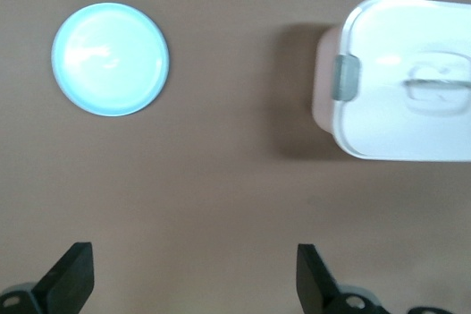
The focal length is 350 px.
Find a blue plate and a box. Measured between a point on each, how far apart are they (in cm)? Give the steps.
Blue plate: at (111, 60), depth: about 58.3 cm
Box: at (415, 79), depth: about 51.5 cm
Difference in the image plane: about 47.7 cm
Depth difference = 58.3 - 51.5 = 6.8 cm
Total distance = sqrt(difference in the image plane^2 + depth difference^2) = sqrt(47.7^2 + 6.8^2) = 48.2 cm
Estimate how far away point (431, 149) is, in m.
0.543
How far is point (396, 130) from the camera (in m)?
0.526
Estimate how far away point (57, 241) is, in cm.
62.8
